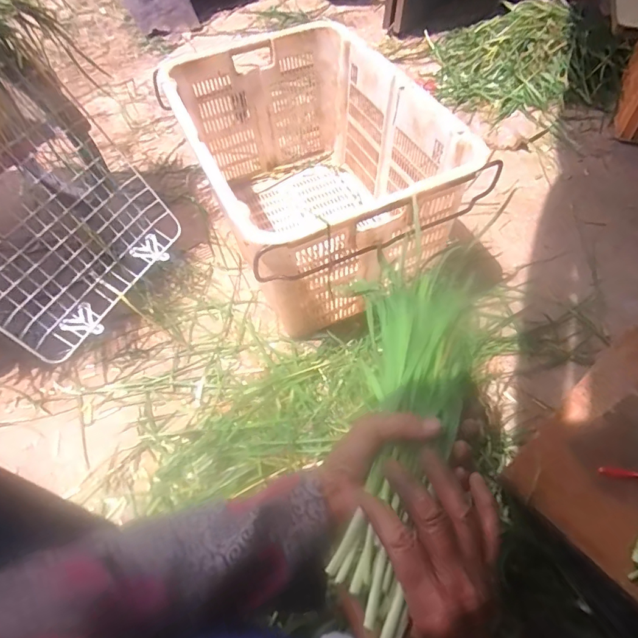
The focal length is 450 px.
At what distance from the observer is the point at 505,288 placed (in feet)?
3.763

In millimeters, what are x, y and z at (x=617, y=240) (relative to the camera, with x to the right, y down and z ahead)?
(818, -214, 1241)

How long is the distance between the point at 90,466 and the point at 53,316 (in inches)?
12.41

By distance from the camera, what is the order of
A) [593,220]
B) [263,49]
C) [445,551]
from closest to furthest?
[445,551]
[263,49]
[593,220]

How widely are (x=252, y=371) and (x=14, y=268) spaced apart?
51.1 cm

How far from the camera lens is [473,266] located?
1.170 metres

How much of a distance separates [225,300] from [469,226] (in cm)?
72.0

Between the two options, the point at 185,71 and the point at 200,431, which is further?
the point at 185,71

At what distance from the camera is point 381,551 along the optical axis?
1.013 feet

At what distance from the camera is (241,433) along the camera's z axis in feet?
2.938

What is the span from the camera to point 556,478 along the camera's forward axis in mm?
583

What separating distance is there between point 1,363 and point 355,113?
3.719 feet

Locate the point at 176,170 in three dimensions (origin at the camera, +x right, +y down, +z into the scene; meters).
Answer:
(-0.468, -0.486, 1.486)

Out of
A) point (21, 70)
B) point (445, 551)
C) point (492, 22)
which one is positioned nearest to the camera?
point (445, 551)

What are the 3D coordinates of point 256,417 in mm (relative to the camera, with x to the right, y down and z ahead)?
(-127, 200, 920)

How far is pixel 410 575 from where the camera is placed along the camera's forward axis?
10.82 inches

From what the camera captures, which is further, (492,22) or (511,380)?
(492,22)

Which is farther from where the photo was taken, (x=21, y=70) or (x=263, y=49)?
(x=263, y=49)

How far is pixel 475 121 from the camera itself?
1.574 meters

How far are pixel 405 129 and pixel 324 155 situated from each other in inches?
18.06

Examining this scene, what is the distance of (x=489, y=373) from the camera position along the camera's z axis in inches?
39.02

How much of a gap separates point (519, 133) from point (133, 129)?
4.400ft

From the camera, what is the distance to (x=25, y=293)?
88.2 cm
